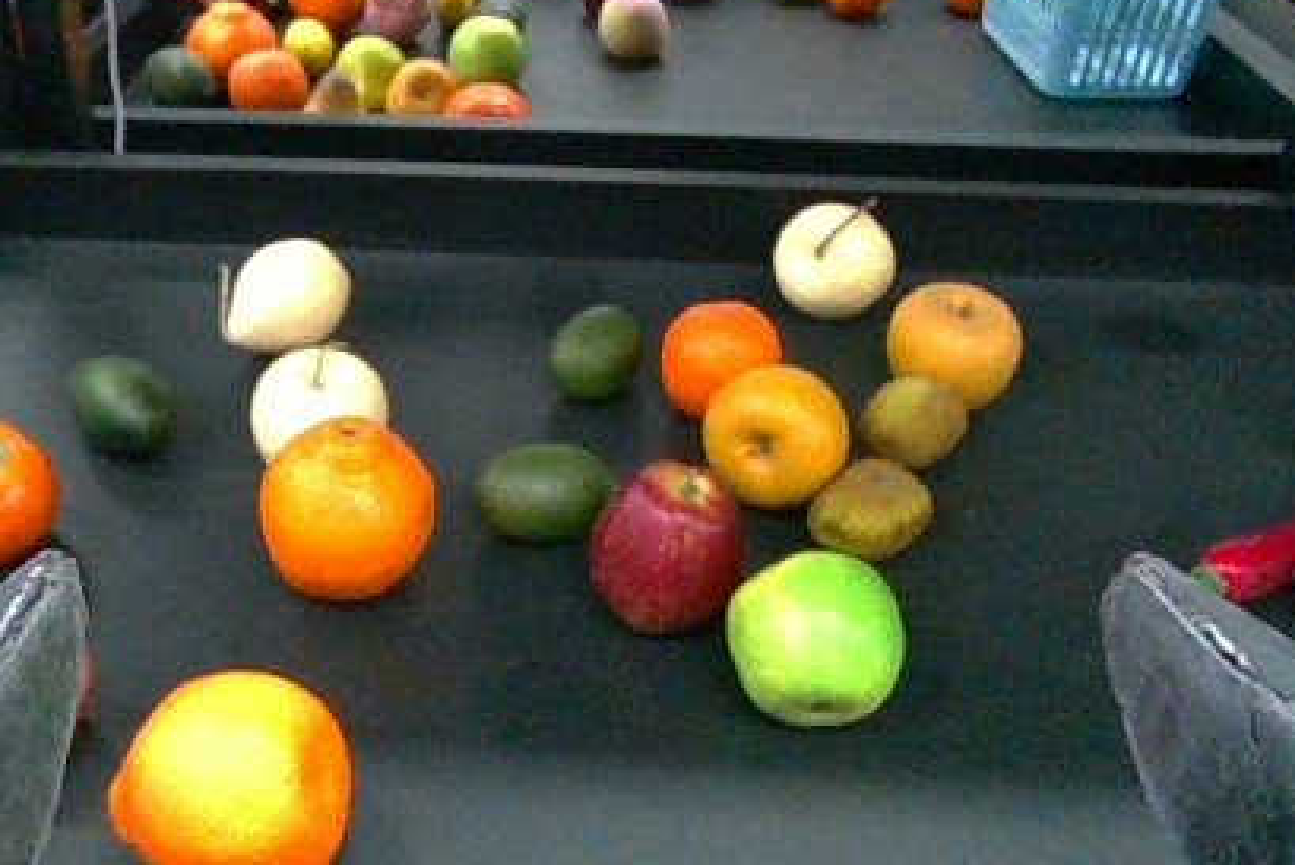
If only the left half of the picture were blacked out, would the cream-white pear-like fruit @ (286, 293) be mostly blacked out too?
yes
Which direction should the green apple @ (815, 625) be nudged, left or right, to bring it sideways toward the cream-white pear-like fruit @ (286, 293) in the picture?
left
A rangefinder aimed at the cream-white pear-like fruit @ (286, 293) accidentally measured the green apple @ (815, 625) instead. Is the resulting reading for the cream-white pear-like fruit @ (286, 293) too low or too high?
too low
